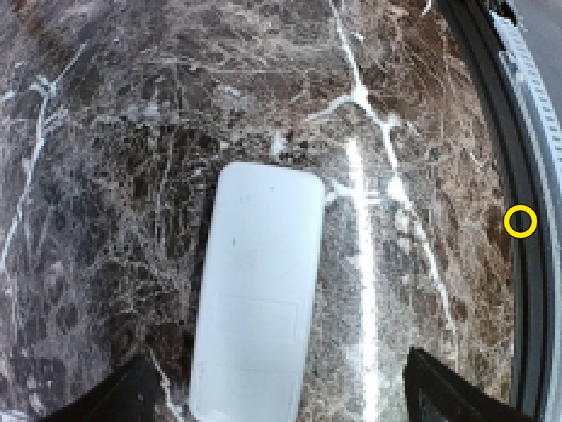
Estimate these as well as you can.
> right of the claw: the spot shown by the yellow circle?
Yes.
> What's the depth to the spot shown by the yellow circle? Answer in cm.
Close to 17.8 cm.
